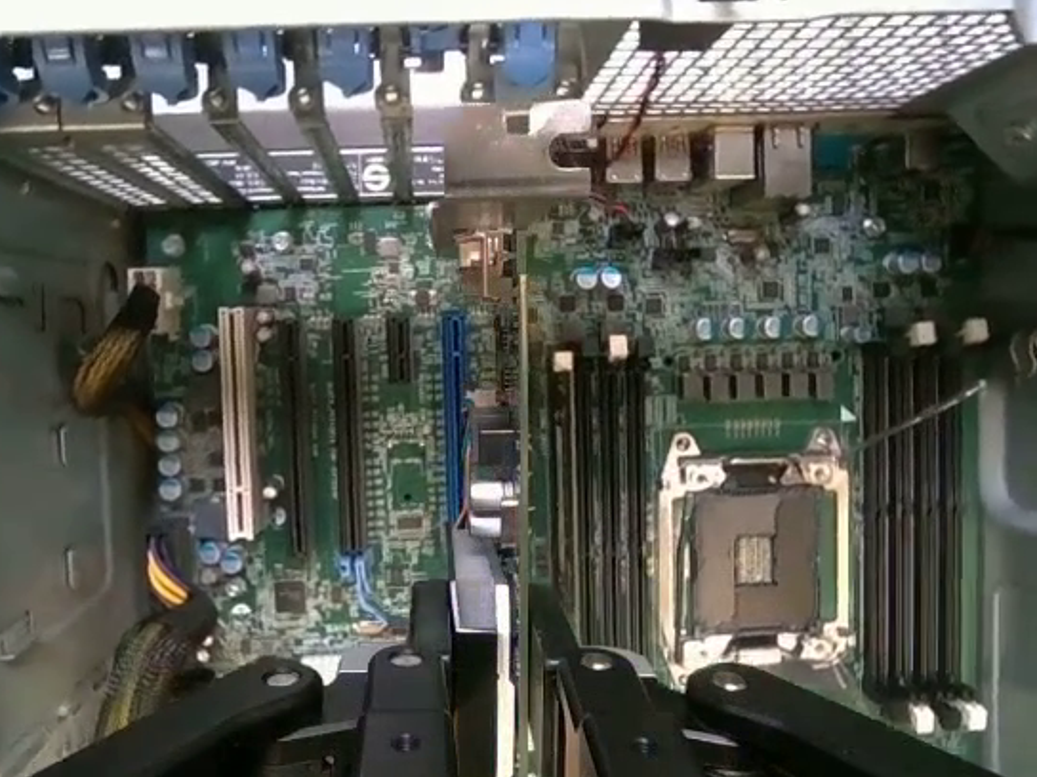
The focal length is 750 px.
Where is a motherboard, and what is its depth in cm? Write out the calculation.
Pixel: (727, 499)
Endpoints: (157, 435), (975, 443)
Apparent size = √((975 − 157)² + (443 − 435)²) = 818 px
Physical size ≈ 31.6 cm
Depth = focal length × physical size / apparent size = 750 × 31.6 / 818 = 29.0 cm
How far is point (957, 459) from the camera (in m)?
0.290
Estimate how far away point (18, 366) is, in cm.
20.8
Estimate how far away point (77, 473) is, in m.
0.240
